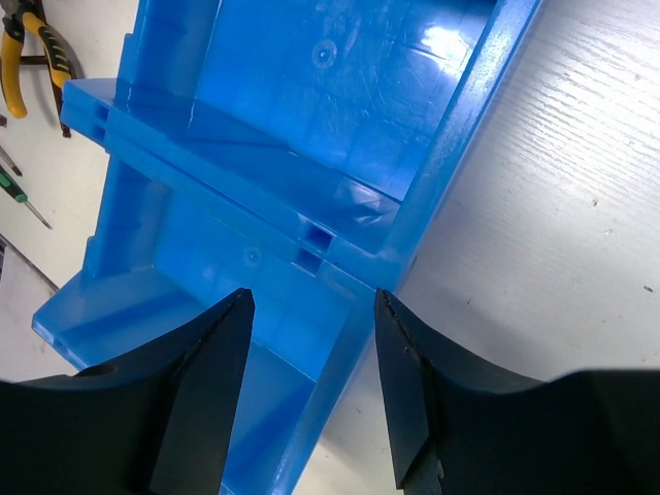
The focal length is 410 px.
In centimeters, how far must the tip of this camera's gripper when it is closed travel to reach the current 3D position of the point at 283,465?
9.5

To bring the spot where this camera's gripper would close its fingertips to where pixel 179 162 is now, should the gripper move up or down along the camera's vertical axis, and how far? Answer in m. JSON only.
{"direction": "up", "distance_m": 0.059}

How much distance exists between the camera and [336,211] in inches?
7.26

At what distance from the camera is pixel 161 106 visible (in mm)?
257

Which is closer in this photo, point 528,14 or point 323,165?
point 528,14

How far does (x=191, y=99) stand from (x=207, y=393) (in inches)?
10.57

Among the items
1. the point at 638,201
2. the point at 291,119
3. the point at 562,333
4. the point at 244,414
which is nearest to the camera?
the point at 638,201

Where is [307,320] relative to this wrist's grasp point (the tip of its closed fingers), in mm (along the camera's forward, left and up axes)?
(151, 10, -33)

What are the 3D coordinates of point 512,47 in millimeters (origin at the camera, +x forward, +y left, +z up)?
(123, -56, 63)

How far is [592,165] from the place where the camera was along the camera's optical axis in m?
0.208

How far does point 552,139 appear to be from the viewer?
8.43 inches

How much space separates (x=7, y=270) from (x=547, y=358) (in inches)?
22.25

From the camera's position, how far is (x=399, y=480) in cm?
10.0

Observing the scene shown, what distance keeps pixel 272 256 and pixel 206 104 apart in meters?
0.125

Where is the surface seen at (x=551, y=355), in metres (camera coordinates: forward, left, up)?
(0.233, -0.129, -0.059)

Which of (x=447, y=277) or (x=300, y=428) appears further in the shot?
(x=447, y=277)

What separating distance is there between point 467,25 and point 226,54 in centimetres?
16.8

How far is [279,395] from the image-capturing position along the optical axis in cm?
28.1

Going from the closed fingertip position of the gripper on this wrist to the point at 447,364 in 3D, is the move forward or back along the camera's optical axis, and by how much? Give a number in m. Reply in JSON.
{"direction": "back", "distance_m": 0.069}

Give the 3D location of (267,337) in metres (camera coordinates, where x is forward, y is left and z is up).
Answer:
(0.320, 0.050, -0.067)

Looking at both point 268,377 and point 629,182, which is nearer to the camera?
point 629,182

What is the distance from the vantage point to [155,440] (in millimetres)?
67

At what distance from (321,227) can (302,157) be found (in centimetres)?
12.4

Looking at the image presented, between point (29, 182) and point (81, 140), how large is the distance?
0.341ft

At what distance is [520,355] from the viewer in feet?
0.789

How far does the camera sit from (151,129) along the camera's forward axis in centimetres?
19.2

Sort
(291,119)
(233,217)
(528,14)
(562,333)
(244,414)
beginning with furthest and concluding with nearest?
(291,119)
(244,414)
(562,333)
(233,217)
(528,14)
